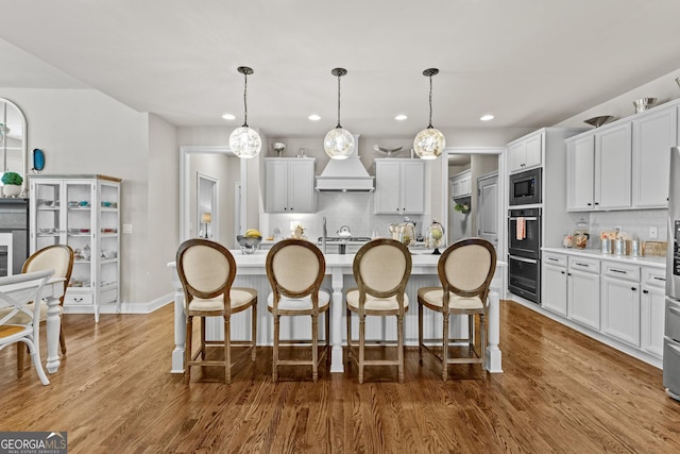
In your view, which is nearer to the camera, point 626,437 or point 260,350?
point 626,437

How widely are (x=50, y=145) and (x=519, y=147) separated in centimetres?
644

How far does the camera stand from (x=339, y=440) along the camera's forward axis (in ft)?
6.13

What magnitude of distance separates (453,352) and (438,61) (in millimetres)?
2637

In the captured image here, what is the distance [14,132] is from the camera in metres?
4.48

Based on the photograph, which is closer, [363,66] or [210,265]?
[210,265]

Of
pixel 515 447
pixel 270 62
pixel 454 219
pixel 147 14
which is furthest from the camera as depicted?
pixel 454 219

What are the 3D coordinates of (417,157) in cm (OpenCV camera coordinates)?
(131, -117, 578)

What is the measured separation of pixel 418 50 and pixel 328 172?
278cm

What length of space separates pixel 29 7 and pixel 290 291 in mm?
2609

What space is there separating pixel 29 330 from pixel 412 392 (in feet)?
8.84

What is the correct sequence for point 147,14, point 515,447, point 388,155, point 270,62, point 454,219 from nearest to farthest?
point 515,447 < point 147,14 < point 270,62 < point 388,155 < point 454,219

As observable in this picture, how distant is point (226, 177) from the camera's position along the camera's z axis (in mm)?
7535

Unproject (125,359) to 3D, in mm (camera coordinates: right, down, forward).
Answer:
(-1865, 1157, 2963)

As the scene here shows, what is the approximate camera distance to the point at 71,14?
2.36 metres

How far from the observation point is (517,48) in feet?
9.30

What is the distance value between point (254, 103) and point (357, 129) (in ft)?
5.83

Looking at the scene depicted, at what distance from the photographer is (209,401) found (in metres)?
2.29

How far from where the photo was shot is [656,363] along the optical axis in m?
2.83

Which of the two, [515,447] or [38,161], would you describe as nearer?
[515,447]

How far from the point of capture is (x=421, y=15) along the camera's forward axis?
237 centimetres

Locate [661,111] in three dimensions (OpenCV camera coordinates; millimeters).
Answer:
(2948, -1062, 3119)

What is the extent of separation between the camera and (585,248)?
13.9ft
